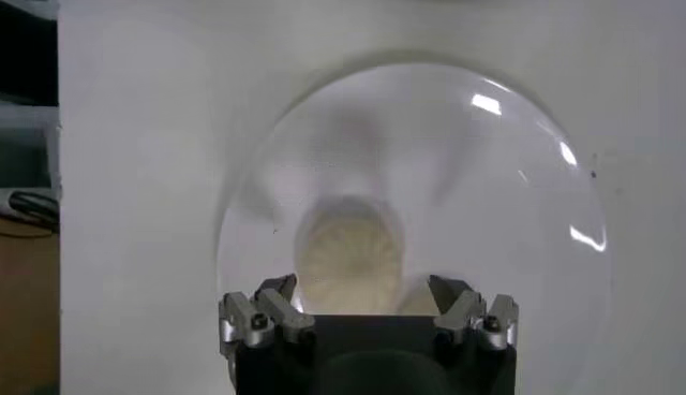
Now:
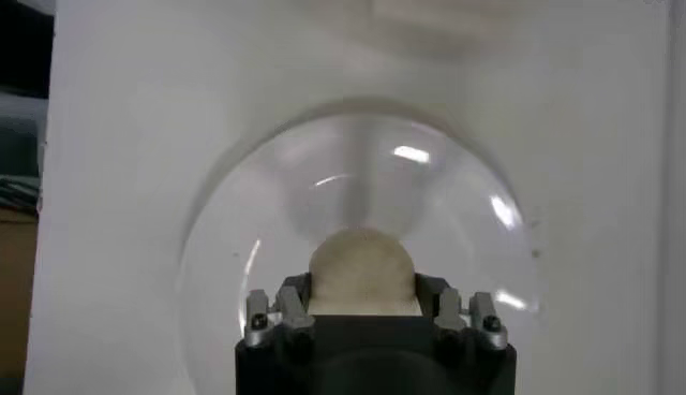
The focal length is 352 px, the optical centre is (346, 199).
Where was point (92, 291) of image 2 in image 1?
[121, 291]
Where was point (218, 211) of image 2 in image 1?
[255, 185]
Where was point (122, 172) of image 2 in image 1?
[141, 152]
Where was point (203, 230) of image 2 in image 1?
[239, 208]
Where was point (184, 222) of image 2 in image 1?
[217, 203]
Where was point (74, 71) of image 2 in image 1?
[74, 41]
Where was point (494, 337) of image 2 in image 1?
on the gripper
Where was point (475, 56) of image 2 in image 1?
out of view
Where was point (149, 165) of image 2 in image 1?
[170, 141]
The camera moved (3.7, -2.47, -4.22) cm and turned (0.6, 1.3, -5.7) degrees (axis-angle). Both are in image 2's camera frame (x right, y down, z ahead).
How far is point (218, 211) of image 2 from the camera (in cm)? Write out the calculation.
In image 1: (255, 185)
Lens distortion: small
With the camera's turn undone = (255, 185) rotated by (-0.6, -1.3, 5.7) degrees = (248, 179)
Shift in y = 179 − 211 = -32 px
Pixels from centre = 179 − 199 = -20 px
Depth = (focal length × move down − pixels from centre × move ahead) / shift = (352 × (-2.47) − (-20) × (-4.22)) / (-32) = (-869.44 − 84.4) / (-32) = -953.84 / (-32) = 29.8 cm
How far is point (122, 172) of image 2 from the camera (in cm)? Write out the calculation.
In image 1: (141, 152)
Lens distortion: small
With the camera's turn undone = (141, 152) rotated by (-0.6, -1.3, 5.7) degrees = (136, 134)
Shift in y = 134 − 172 = -38 px
Pixels from centre = 134 − 199 = -65 px
Depth = (focal length × move down − pixels from centre × move ahead) / shift = (352 × (-2.47) − (-65) × (-4.22)) / (-38) = (-869.44 − 274.3) / (-38) = -1143.74 / (-38) = 30.1 cm
